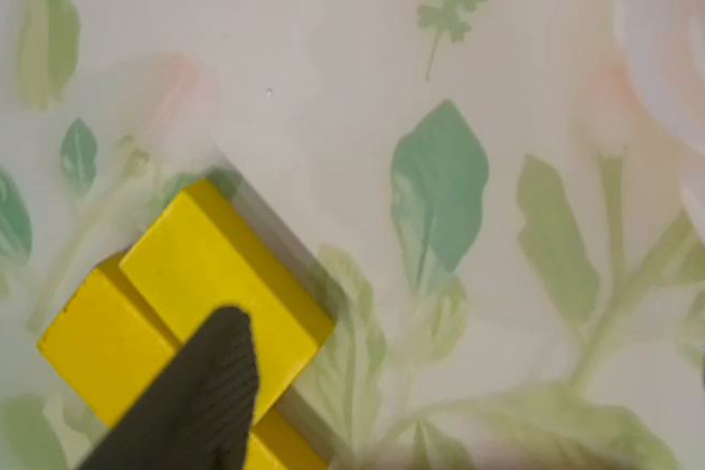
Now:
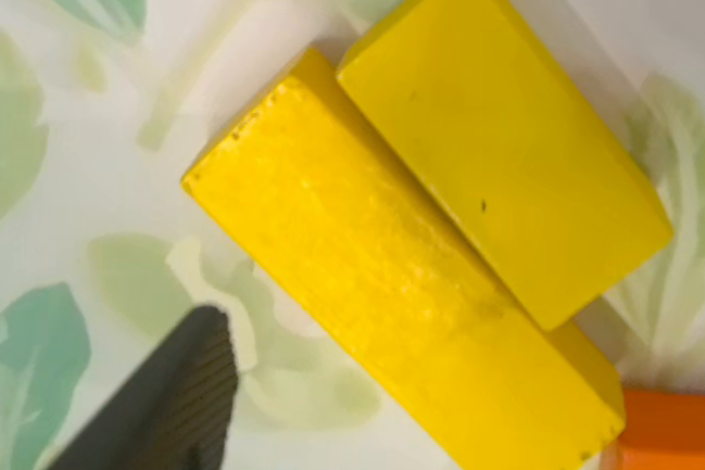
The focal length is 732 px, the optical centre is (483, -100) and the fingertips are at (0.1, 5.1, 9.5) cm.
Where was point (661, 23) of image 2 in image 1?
[324, 211]
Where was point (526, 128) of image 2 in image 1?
[227, 286]
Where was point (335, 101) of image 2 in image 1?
[118, 280]
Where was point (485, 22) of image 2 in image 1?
[196, 220]
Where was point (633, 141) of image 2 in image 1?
[318, 293]
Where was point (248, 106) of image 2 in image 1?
[74, 292]
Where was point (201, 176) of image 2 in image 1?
[48, 340]
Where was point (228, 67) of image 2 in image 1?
[76, 272]
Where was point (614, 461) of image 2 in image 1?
out of view
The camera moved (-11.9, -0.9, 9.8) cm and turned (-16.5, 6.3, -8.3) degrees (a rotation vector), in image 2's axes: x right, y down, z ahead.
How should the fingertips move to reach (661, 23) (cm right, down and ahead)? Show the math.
Same point in image 1: (324, 211)
Lens distortion: small
Without the rotation = (324, 211) rotated by (16.5, -6.3, 8.3) degrees = (224, -40)
Disparity in x = 224 - 661 = -437 px
Pixels from centre = 224 - 483 = -259 px
Depth = (focal length * move right - pixels from centre * move ahead) / disparity = (732 * (-11.9) - (-259) * 9.8) / (-437) = (-8710.8 - (-2538.2)) / (-437) = -6172.6 / (-437) = 14.1 cm
Right of the camera: about 3.4 cm
Down from the camera: about 2.2 cm
Offset = (right, down, depth) - fingertips = (3.4, 2.2, 14.1) - (0.1, 5.1, 9.5) = (3.3, -2.9, 4.6) cm
Would the fingertips close on that exact spot? no
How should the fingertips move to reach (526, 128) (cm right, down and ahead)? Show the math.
Same point in image 1: (227, 286)
Lens distortion: small
Without the rotation = (227, 286) rotated by (16.5, -6.3, 8.3) degrees = (125, 15)
Disparity in x = 125 - 526 = -401 px
Pixels from centre = 125 - 483 = -358 px
Depth = (focal length * move right - pixels from centre * move ahead) / disparity = (732 * (-11.9) - (-358) * 9.8) / (-401) = (-8710.8 - (-3508.4)) / (-401) = -5202.4 / (-401) = 13.0 cm
Right of the camera: about 0.8 cm
Down from the camera: about 3.8 cm
Offset = (right, down, depth) - fingertips = (0.8, 3.8, 13.0) - (0.1, 5.1, 9.5) = (0.7, -1.3, 3.5) cm
Would the fingertips close on that exact spot? no
